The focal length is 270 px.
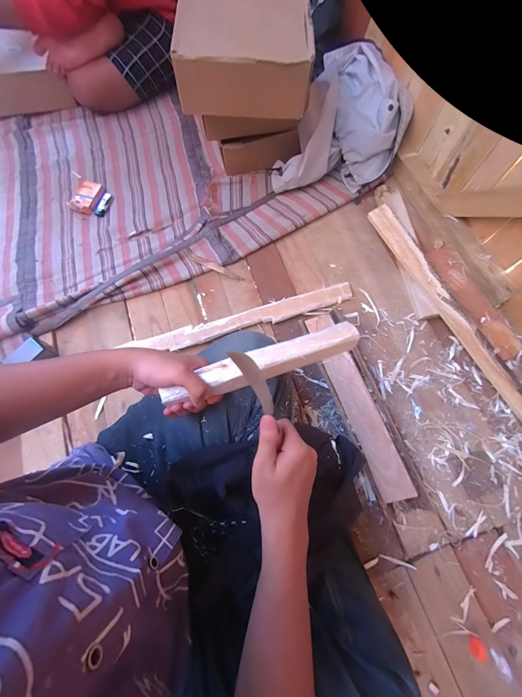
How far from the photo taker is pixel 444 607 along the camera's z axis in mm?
492

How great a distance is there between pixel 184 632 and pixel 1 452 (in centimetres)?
54.8

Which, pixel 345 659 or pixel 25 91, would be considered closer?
pixel 345 659

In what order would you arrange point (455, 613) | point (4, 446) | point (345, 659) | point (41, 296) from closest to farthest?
point (345, 659)
point (455, 613)
point (4, 446)
point (41, 296)

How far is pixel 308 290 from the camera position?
0.693 m

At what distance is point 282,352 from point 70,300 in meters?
0.595

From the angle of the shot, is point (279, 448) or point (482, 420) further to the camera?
point (482, 420)

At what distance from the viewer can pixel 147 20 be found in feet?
2.600

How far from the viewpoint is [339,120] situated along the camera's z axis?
70.6cm

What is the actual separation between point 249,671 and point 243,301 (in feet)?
1.966

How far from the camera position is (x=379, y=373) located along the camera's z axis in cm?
61.8

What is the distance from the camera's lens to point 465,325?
0.580 meters

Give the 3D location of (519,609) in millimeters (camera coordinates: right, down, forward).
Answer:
(462, 466, 491)

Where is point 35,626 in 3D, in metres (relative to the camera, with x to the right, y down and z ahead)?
(-0.132, 0.163, 0.161)

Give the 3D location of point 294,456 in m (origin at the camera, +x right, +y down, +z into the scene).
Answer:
(0.036, 0.118, 0.300)

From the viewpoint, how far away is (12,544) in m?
0.194

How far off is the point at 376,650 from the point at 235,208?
2.920ft

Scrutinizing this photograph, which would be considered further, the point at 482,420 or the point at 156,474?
the point at 482,420

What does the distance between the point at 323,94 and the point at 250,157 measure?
228 millimetres

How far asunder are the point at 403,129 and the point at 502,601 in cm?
105.1

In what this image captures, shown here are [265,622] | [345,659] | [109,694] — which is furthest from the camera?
[345,659]

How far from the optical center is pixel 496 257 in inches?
25.22

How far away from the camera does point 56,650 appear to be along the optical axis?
0.164 metres
